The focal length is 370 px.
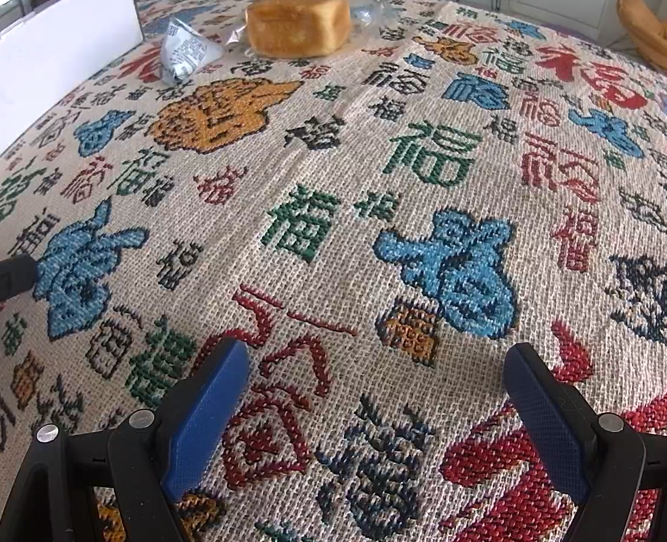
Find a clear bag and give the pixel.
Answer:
(298, 25)

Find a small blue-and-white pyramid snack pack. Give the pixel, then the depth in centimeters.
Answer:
[185,58], 23.5 centimeters

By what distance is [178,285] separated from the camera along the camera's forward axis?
13.9cm

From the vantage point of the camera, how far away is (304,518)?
9.0 cm

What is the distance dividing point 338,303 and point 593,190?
0.147m

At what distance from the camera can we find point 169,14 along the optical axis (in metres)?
0.398

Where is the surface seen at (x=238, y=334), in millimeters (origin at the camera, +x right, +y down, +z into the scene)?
(-34, 22, 126)

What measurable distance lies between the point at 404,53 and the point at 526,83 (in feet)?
0.321

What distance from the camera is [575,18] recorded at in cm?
157.5

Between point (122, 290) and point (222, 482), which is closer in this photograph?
point (222, 482)

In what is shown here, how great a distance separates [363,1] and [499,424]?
28.5 cm

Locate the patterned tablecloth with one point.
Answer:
(378, 209)

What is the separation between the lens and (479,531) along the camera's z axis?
83mm

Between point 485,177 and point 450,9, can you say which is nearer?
point 485,177

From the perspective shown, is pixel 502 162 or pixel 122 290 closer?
pixel 122 290

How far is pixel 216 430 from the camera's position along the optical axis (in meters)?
0.087

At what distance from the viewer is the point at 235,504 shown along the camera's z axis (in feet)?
0.303

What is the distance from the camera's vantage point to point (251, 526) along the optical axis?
8.8 cm

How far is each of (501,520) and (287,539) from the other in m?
0.063

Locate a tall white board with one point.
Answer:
(21, 72)

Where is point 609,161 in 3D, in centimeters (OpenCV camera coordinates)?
(16.4, -6.4, 16.7)
